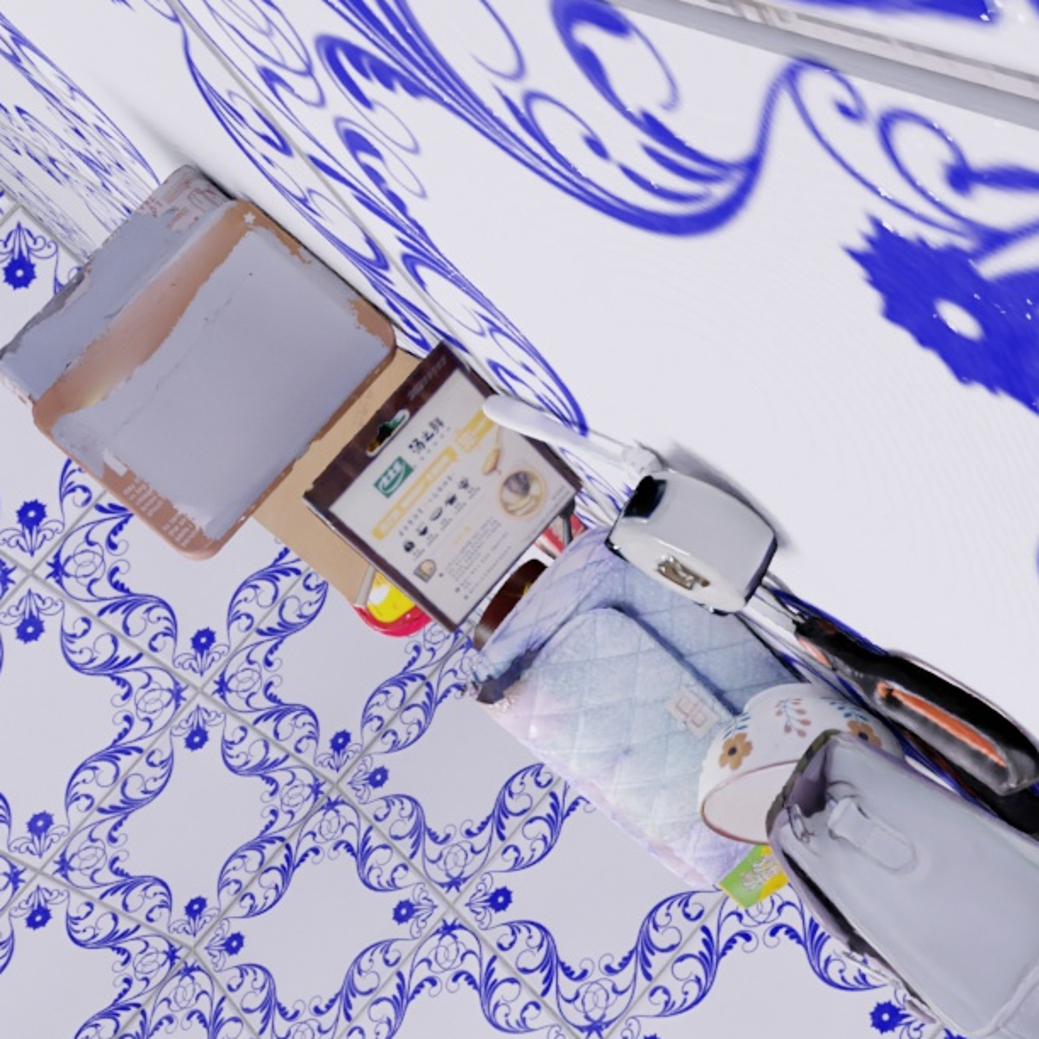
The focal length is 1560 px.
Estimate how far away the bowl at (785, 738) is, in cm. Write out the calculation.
Edges: (704, 823), (872, 715)
True span ≈ 10.6 cm
Apparent span = √((872 − 704)² + (823 − 715)²) = 200 px
Depth = focal length × true span / apparent span = 1560 × 10.6 / 200 = 82.7 cm
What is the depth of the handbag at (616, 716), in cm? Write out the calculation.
Edges: (488, 638), (782, 884)
True span ≈ 21.7 cm
Apparent span = √((782 − 488)² + (884 − 638)²) = 383 px
Depth = focal length × true span / apparent span = 1560 × 21.7 / 383 = 88.4 cm
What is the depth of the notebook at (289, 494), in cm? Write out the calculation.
Edges: (420, 361), (272, 535)
True span ≈ 14.6 cm
Apparent span = √((420 − 272)² + (535 − 361)²) = 228 px
Depth = focal length × true span / apparent span = 1560 × 14.6 / 228 = 99.9 cm
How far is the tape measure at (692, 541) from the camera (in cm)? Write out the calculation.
Edges: (628, 499), (764, 577)
True span ≈ 6.5 cm
Apparent span = √((764 − 628)² + (577 − 499)²) = 157 px
Depth = focal length × true span / apparent span = 1560 × 6.5 / 157 = 64.6 cm
